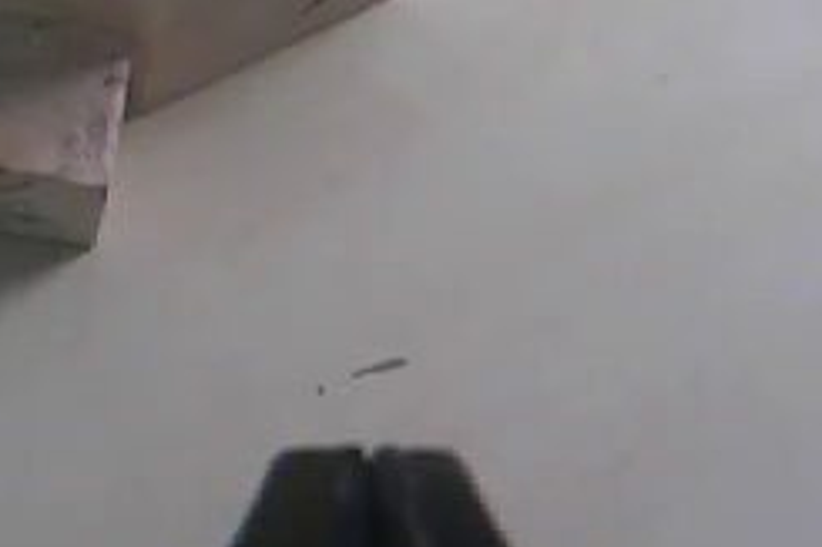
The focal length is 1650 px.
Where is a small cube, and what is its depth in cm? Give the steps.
Position in the image: (31, 98)
Edges: (9, 234), (44, 19)
Apparent size = sqrt((44 - 9)**2 + (234 - 19)**2) = 218 px
Actual size ~ 5.1 cm
Distance from the camera = focal length * actual size / apparent size = 1650 * 5.1 / 218 = 38.6 cm
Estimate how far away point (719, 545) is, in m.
0.395
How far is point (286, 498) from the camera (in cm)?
10.6
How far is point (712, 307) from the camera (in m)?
0.421
